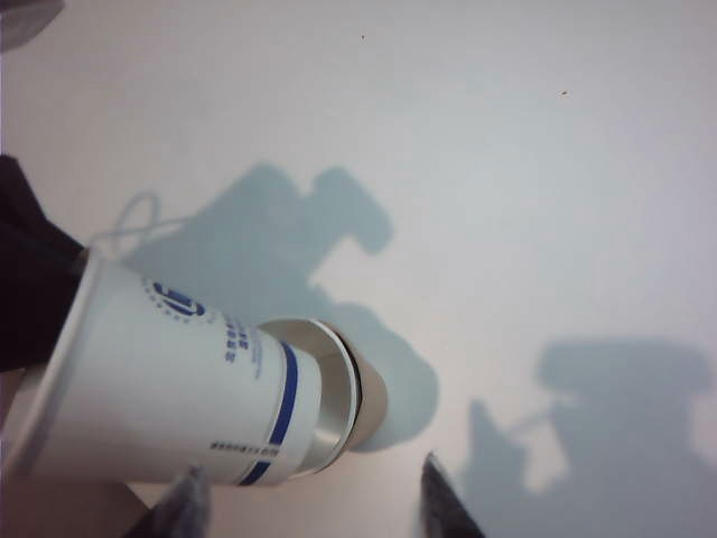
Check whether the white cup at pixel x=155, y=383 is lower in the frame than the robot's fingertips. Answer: no
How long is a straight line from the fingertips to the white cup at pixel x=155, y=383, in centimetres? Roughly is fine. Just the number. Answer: 8
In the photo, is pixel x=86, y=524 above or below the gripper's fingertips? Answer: below
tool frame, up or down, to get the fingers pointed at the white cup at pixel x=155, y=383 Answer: down
